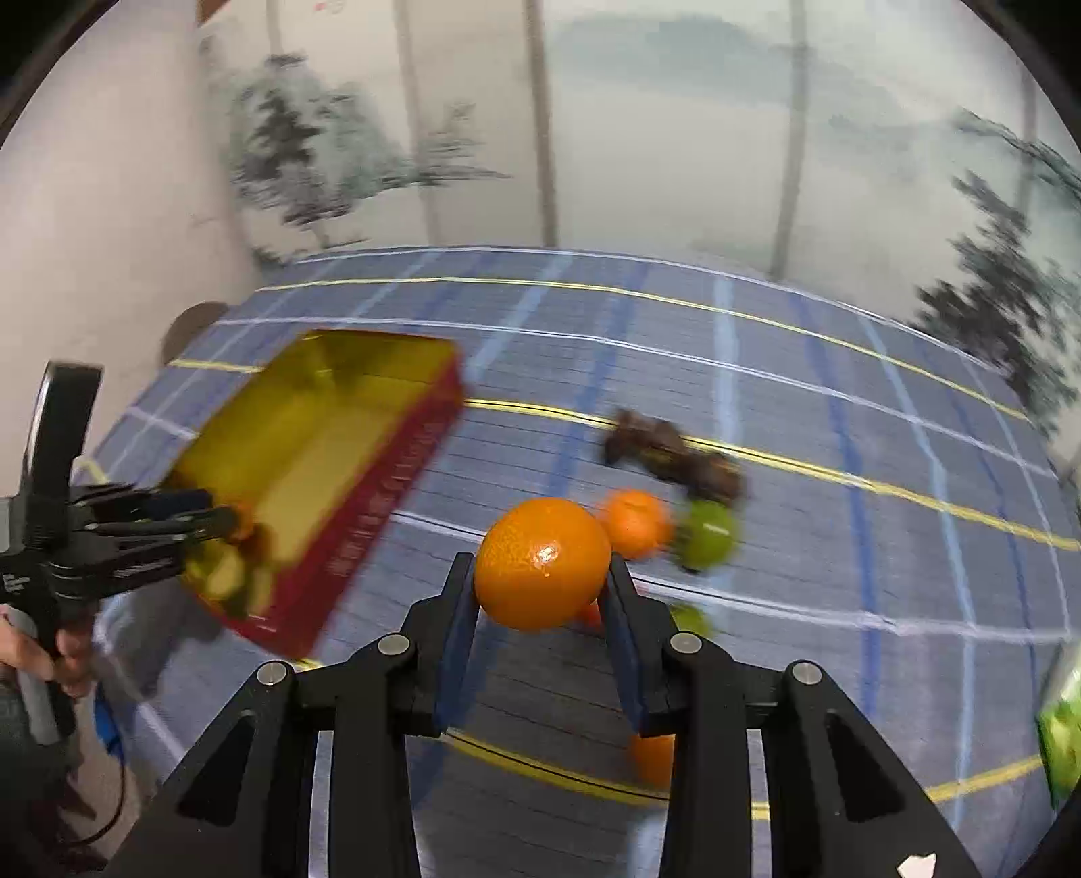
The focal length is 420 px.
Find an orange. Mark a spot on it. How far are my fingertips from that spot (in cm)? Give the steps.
Where the fingertips would meet: pixel (540, 572), depth ≈ 12.9 cm
Orange: pixel (546, 556), depth ≈ 9.9 cm
Forward = object depth − fingertip depth = 9.9 − 12.9 = -3.0 cm
Right of the fingertips ≈ 0.1 cm
Down from the fingertips ≈ -1.3 cm
Straight-line distance = √(forward² + right² + down²) = √((-3.0)² + 0.1² + (-1.3)²) = 3.3 cm
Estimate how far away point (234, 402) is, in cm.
27.5
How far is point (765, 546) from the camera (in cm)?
21.2
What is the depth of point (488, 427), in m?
0.294
